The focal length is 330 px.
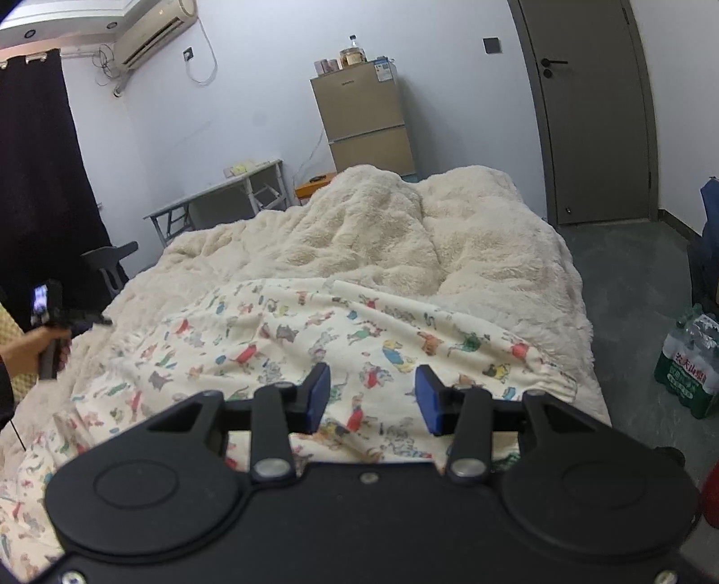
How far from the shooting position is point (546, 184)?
1568 mm

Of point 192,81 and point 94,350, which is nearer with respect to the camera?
point 94,350

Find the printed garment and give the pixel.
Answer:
(279, 333)

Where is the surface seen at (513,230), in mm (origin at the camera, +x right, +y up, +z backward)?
(231, 104, -496)

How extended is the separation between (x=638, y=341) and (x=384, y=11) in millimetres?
1910

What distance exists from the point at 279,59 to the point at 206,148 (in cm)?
80.3

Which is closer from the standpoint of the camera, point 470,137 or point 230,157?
point 470,137

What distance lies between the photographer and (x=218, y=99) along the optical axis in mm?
1759

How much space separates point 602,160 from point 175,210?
2735mm

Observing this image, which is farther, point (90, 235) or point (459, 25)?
point (90, 235)

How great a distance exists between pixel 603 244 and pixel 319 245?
1545 mm

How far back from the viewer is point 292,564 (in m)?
0.04

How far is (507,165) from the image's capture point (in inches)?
63.00

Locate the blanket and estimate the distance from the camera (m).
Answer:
[472, 252], 0.485 m

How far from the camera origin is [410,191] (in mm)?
658

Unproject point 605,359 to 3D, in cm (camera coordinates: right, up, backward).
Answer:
(75.7, -20.7, -86.5)

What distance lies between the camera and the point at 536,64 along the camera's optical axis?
1194mm

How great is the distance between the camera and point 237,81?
167.1cm

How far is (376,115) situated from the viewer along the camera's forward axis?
1331mm
